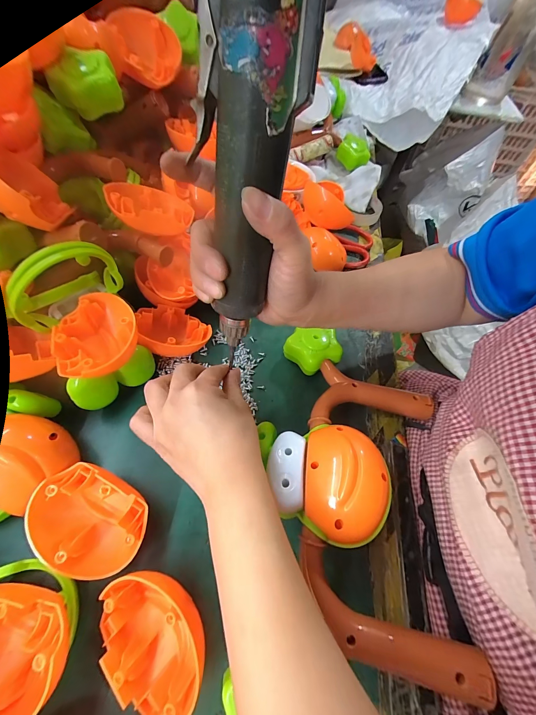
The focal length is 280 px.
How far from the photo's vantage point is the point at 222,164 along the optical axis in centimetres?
15.0

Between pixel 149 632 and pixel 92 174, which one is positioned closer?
pixel 149 632

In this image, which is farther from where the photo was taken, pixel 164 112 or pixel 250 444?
pixel 164 112

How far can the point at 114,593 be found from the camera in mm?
208

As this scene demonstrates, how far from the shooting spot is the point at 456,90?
2.098ft

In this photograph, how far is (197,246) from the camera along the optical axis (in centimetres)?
18.0

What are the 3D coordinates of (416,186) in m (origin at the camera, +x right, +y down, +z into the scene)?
(0.539, -0.620, 1.011)

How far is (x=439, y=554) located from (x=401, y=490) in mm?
59

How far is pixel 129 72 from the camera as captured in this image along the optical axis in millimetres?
317

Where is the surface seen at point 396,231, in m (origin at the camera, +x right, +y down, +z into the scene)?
(0.615, -0.605, 1.338)

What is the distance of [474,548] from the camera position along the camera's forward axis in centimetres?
19.7

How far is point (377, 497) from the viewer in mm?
213

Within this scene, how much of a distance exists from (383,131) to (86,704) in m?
0.98

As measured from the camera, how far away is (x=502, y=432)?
0.18 meters

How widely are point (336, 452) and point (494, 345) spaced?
0.15 meters

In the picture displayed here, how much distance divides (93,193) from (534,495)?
0.46 m

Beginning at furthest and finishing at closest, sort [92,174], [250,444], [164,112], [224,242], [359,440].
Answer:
[164,112] → [92,174] → [359,440] → [250,444] → [224,242]

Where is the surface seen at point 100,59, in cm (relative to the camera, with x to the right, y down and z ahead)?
(-15.8, -28.1, 26.3)

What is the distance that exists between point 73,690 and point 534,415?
36.6 centimetres

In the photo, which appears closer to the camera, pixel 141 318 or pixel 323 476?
pixel 323 476

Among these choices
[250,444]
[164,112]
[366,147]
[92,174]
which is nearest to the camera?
[250,444]

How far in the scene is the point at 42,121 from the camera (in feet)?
0.89

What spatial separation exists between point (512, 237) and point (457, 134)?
1270mm
